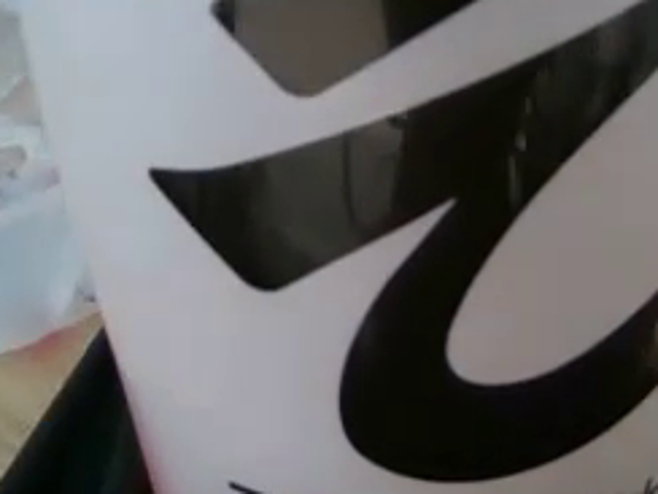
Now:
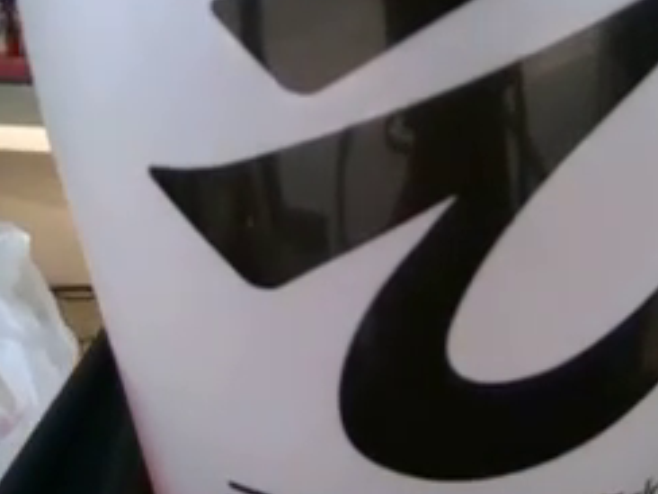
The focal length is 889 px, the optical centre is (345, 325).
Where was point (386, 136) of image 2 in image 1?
moved
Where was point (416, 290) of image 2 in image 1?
on the gripper
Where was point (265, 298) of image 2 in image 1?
moved
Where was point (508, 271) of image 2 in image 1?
moved
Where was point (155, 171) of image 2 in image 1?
on the gripper
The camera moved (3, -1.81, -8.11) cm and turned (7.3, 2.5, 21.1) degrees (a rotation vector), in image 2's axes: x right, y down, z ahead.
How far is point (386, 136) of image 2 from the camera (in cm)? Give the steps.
Same point in image 1: it moved, so can't triangulate
Depth by eye ≈ 5.6 cm
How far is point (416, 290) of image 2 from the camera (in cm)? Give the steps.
Same point in image 1: it moves with the camera, so can't triangulate
Depth by eye ≈ 6.2 cm
